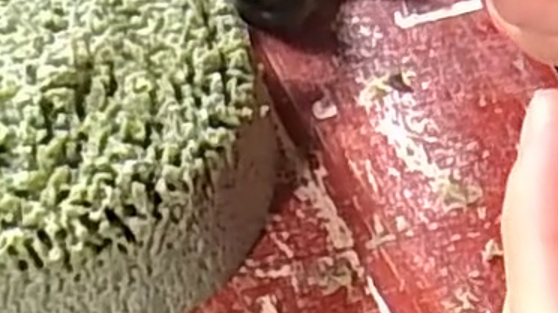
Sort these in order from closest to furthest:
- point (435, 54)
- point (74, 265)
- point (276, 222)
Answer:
point (74, 265) → point (276, 222) → point (435, 54)

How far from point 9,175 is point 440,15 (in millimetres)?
143

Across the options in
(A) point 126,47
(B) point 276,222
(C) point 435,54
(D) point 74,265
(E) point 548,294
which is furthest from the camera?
(C) point 435,54

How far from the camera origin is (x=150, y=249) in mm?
186

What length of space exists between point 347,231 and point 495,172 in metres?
0.045

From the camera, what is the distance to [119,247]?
0.181 meters

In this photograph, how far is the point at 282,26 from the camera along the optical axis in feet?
0.852

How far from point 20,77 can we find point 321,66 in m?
0.093

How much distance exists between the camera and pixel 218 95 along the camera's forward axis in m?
0.196

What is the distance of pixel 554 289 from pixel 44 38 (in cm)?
13.2

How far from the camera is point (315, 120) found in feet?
0.797

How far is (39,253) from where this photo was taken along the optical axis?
176mm

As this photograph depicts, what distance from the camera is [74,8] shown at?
0.208 m

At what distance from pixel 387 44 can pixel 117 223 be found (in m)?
0.113

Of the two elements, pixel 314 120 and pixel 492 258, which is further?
pixel 314 120

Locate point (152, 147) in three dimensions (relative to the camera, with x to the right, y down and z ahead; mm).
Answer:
(-27, -2, 186)

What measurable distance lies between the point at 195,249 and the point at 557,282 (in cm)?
9.8

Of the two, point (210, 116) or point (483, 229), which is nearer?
point (210, 116)

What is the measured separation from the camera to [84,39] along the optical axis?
0.200 m

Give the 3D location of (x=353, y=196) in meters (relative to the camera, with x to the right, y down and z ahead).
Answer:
(0.020, 0.011, 0.228)

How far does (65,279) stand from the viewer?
0.594 feet

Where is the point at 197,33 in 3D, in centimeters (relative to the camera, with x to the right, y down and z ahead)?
(-1.9, -2.9, 20.5)

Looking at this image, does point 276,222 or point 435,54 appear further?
point 435,54
